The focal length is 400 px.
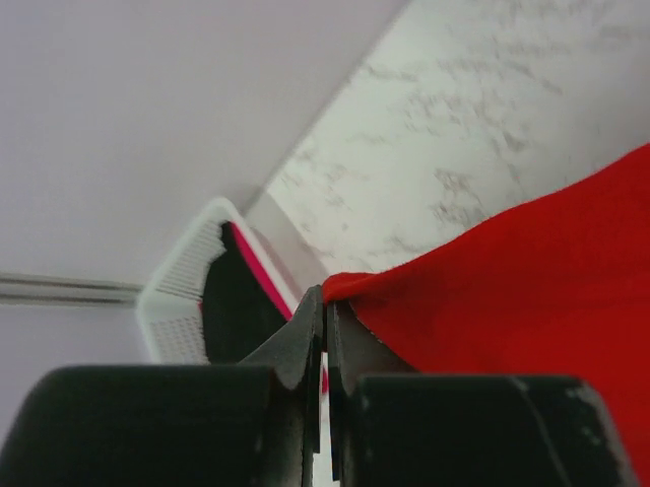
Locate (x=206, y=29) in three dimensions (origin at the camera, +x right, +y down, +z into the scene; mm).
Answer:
(-144, -250, 459)

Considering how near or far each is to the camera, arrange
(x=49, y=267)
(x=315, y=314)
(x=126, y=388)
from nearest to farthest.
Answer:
(x=126, y=388)
(x=315, y=314)
(x=49, y=267)

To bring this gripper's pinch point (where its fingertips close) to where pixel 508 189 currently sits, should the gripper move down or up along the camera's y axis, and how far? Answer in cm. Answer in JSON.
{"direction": "up", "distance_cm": 8.4}

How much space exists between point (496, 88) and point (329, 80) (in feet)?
0.80

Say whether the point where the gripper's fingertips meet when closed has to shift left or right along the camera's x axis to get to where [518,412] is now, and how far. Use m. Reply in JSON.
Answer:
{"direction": "right", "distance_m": 0.017}

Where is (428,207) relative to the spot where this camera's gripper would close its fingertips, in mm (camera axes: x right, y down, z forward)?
(127, -67, 366)

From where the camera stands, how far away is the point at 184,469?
0.03m

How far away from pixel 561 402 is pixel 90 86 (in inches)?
20.55

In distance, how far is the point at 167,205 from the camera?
59.6 centimetres

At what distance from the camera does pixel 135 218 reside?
58.0 cm

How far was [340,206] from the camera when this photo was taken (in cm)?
59.1

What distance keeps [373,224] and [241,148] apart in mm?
233

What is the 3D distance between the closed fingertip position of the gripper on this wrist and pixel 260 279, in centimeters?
37.4

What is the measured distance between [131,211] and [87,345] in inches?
7.85

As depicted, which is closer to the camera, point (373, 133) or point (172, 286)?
point (373, 133)

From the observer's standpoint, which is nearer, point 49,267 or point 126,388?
point 126,388

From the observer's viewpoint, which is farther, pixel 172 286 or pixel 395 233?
pixel 172 286

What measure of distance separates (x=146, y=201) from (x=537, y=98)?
53.0cm

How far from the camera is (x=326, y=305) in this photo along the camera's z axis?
122 millimetres

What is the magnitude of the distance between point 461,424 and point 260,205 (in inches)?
26.39

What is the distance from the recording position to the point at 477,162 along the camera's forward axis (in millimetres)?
488

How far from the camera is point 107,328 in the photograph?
1.979ft

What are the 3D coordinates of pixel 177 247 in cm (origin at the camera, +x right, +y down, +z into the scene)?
(-24.0, 0.3, 62.2)

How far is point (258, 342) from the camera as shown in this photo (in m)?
0.57

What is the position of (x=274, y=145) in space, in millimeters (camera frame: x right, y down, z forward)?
(-90, -159, 637)

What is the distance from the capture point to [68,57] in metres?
0.40

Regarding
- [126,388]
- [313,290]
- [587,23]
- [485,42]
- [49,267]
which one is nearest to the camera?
[126,388]
